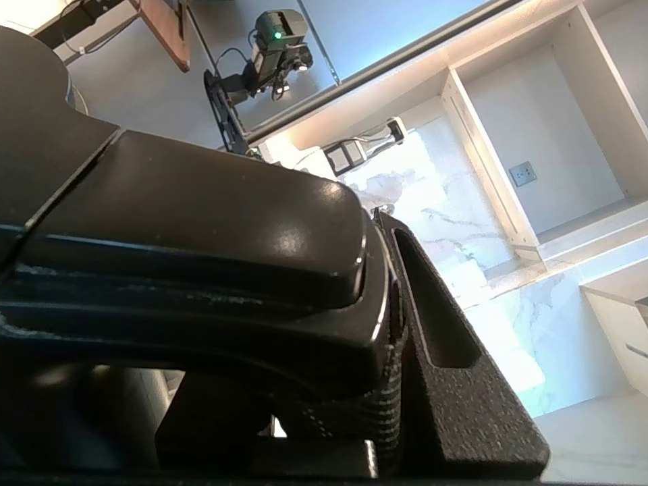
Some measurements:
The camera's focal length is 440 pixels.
how much further is pixel (445, 241) than pixel (57, 38) from the cam
Around 1.8 feet.
how much further is pixel (464, 61) than pixel (537, 318) from the cam
Around 0.7 feet.
how much further is pixel (575, 148) than pixel (128, 75) from the cam
Around 1.0 feet.
Taking 6 feet as the threshold, is pixel (470, 22) beyond it from the camera? (Y/N)
N.
Give an estimate of the distance between pixel (537, 318) and pixel (464, 61).
Around 2.9 feet.
